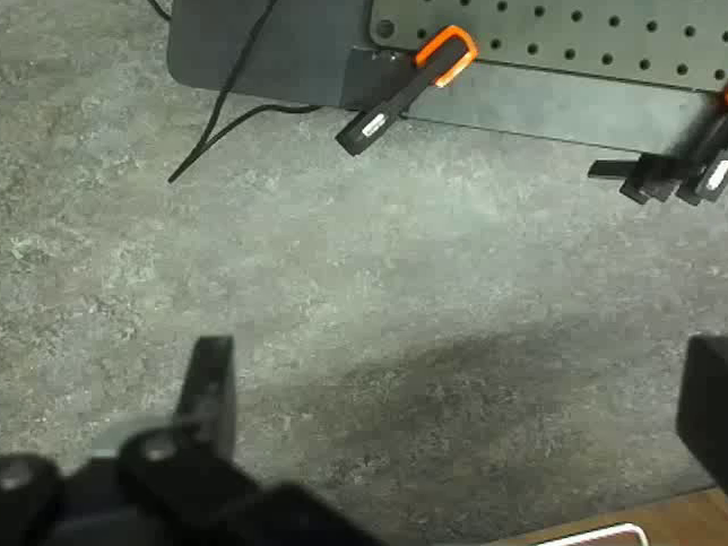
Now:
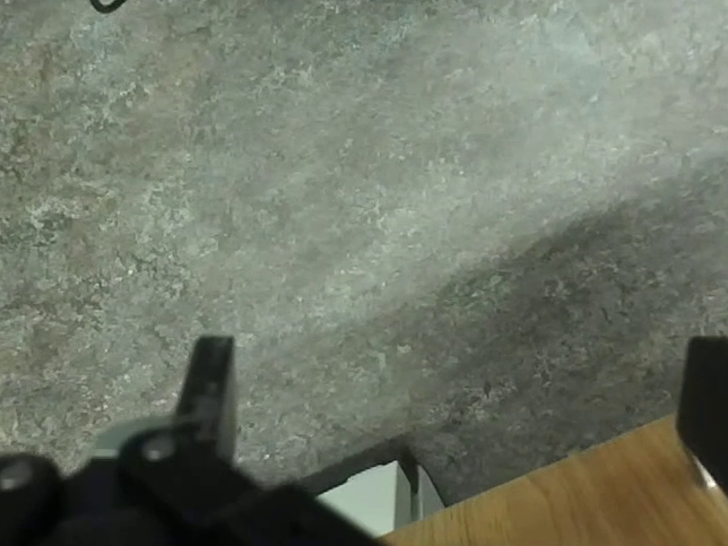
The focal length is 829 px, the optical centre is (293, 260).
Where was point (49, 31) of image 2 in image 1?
[63, 96]
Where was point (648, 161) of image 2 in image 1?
[523, 306]
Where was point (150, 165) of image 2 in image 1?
[128, 226]
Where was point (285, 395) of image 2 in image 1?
hidden
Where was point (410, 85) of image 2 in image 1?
[354, 208]
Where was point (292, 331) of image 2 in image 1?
hidden
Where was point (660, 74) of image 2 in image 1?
[544, 243]
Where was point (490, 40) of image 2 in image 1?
[422, 187]
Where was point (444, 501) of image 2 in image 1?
hidden
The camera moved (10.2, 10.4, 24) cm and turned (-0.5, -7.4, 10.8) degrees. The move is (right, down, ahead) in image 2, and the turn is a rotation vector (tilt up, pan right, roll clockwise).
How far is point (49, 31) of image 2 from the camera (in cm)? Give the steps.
In image 1: (63, 96)
Lens distortion: small
With the camera's turn undone = (63, 96) rotated by (0.5, 7.4, -10.8) degrees = (148, 128)
Parallax in x = 148 − 49 = 99 px
Pixels from centre = 148 − 293 = -145 px
Depth = (focal length × move right − pixels from centre × move ahead) / parallax = (829 × 10.2 − (-145) × 24) / 99 = (8455.8 − (-3480)) / 99 = 11935.8 / 99 = 120.6 cm
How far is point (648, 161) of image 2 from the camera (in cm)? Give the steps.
In image 1: (523, 306)
Lens distortion: small
With the camera's turn undone = (523, 306) rotated by (0.5, 7.4, -10.8) degrees = (647, 244)
Parallax in y = 244 − 161 = 83 px
Pixels from centre = 244 − 260 = -16 px
Depth = (focal length × move down − pixels from centre × move ahead) / parallax = (829 × 10.4 − (-16) × 24) / 83 = (8621.6 − (-384)) / 83 = 9005.6 / 83 = 108.5 cm
